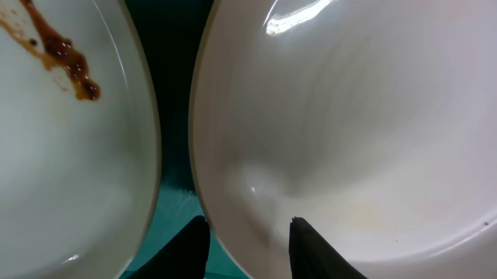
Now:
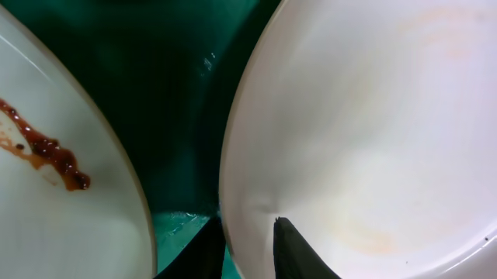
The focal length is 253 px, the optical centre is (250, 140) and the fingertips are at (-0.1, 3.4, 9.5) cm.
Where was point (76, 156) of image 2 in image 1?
[88, 63]
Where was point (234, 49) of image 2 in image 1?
out of view
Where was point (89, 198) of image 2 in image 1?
[97, 112]
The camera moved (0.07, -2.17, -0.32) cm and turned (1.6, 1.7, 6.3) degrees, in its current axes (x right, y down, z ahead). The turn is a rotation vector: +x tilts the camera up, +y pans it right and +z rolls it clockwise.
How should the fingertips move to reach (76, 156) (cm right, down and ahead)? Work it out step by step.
Same point in image 1: (88, 63)
Lens distortion: small
With the camera's turn undone = (88, 63) rotated by (-1.6, -1.7, -6.3) degrees = (71, 88)
Parallax in y = 88 - 156 = -68 px
Pixels from centre = 88 - 140 = -52 px
Depth = (focal length × move down - pixels from centre × move ahead) / parallax = (253 × (-2.17) - (-52) × (-0.32)) / (-68) = (-549.01 - 16.64) / (-68) = -565.65 / (-68) = 8.3 cm
Right of the camera = (x - centre x) × depth / focal length = (76 - 250) × 8.3 / 253 = -5.7 cm
Down from the camera = (y - centre y) × depth / focal length = (156 - 140) × 8.3 / 253 = 0.5 cm
From the fingertips = (right, down, depth) - fingertips = (-5.7, 0.5, 8.3) - (-0.1, 3.4, 9.5) = (-5.6, -2.9, -1.2) cm
If I closed now, would that point be between the fingertips? no
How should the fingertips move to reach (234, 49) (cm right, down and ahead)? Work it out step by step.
Same point in image 1: out of view, so can't triangulate
Depth by eye ≈ 8.1 cm
Right of the camera = (x - centre x) × depth / focal length = (234 - 250) × 8.1 / 253 = -0.5 cm
Down from the camera = (y - centre y) × depth / focal length = (49 - 140) × 8.1 / 253 = -2.9 cm
From the fingertips = (right, down, depth) - fingertips = (-0.5, -2.9, 8.1) - (-0.1, 3.4, 9.5) = (-0.4, -6.3, -1.4) cm
If I closed now, would that point be between the fingertips? no
